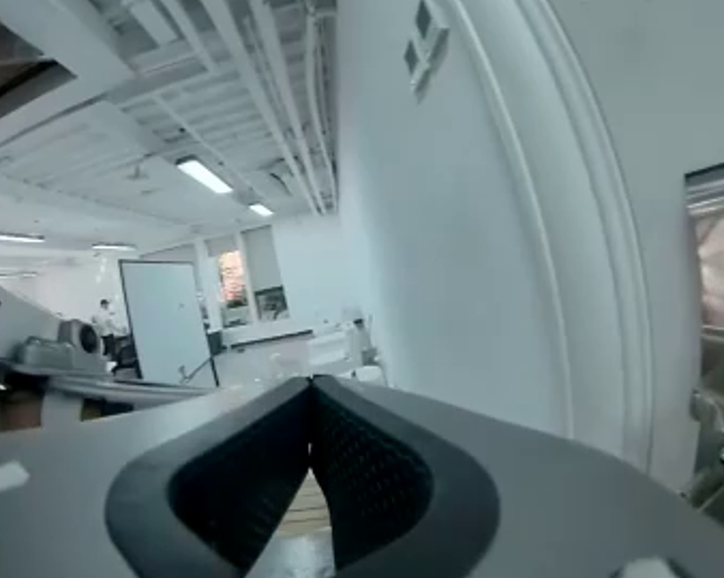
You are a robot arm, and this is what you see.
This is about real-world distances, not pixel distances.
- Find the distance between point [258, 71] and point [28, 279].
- Close to 456.9 cm.
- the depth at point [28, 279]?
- Estimated at 317.6 cm.
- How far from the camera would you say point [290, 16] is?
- Maybe 117.5 cm.
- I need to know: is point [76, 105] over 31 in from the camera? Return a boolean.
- true
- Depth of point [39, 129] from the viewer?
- It's roughly 122.1 cm from the lens.
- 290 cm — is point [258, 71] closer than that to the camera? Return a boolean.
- true
